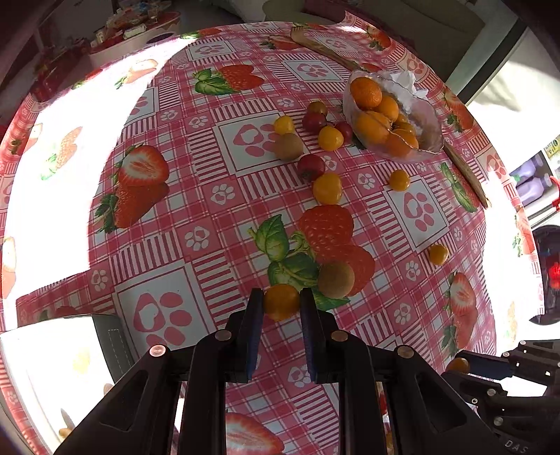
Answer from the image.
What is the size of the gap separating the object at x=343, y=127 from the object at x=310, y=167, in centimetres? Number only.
4.8
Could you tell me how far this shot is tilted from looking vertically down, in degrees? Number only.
21
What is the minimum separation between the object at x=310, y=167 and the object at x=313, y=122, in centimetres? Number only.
4.1
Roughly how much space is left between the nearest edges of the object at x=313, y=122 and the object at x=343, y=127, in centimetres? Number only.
0.9
